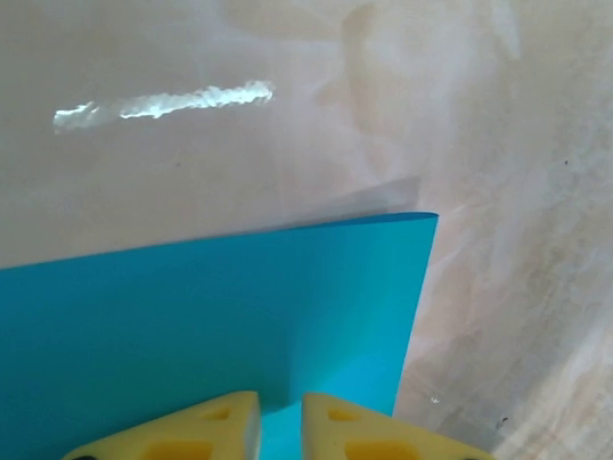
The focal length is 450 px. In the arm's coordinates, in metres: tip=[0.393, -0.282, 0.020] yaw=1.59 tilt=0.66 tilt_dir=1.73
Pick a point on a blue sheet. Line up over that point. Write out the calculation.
Blue sheet: pixel (46, 359)
Going straight down, the gripper lands at: (277, 410)
Error right in the picture ≈ -0.039 m
Error up in the picture ≈ 0.027 m
Picture right, in the arm's axes = (cos(yaw), sin(yaw)) = (cos(1.59), sin(1.59)) = (-0.019, 1.000)
Picture up, in the arm's axes = (-sin(yaw), cos(yaw)) = (-1.000, -0.019)
Move = error right × picture right + error up × picture up = -0.039 × (-0.019, 1.000) + 0.027 × (-1.000, -0.019) = (-0.026, -0.040) m
Target = tip + move = (0.393, -0.282) + (-0.026, -0.040) = (0.367, -0.322) m
Distance to move = √((-0.026)² + (-0.040)²) = 0.048 m
Lined up before the move (within 0.02 m)? 0.048 ≥ 0.02, so no
